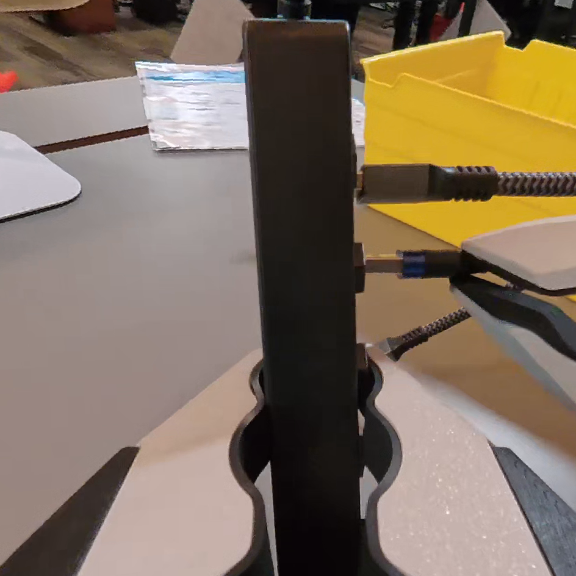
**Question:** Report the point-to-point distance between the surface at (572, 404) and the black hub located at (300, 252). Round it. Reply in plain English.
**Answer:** Estimated: 0.08 m.

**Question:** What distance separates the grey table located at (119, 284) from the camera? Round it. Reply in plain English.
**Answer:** Around 0.32 m.

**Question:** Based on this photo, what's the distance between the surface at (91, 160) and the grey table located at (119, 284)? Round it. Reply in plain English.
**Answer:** The distance is about 0.19 m.

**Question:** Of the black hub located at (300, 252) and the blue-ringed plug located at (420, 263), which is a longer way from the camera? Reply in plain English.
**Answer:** That's the blue-ringed plug.

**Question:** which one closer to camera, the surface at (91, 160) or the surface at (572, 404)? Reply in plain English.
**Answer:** That would be the surface at (572, 404).

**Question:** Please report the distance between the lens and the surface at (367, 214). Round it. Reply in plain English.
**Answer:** About 0.42 m from the camera.

